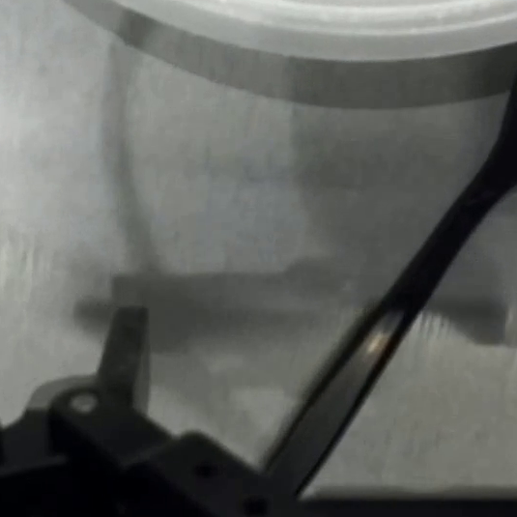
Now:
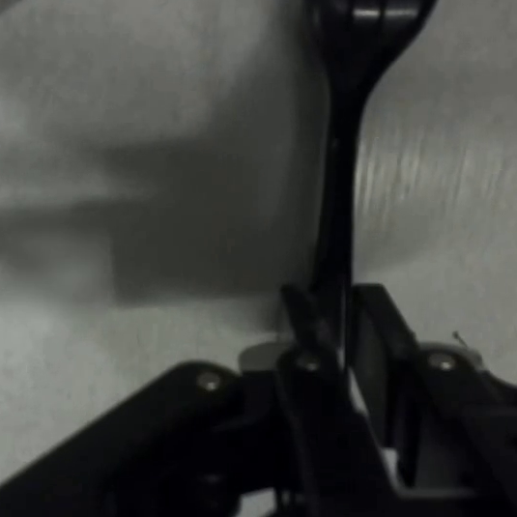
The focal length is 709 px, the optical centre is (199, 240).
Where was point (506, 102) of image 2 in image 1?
out of view
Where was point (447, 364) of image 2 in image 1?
on the gripper
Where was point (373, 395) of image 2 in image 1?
on the gripper
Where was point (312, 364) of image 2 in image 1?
on the gripper
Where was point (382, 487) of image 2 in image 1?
on the gripper
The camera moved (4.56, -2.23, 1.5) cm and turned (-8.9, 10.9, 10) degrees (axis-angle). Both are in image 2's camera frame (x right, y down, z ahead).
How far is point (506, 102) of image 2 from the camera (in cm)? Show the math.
Match in image 1: out of view, so can't triangulate
Depth by eye: about 17.7 cm
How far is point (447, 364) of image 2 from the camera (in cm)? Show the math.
Match in image 1: it moves with the camera, so can't triangulate
Depth by eye: about 12.7 cm
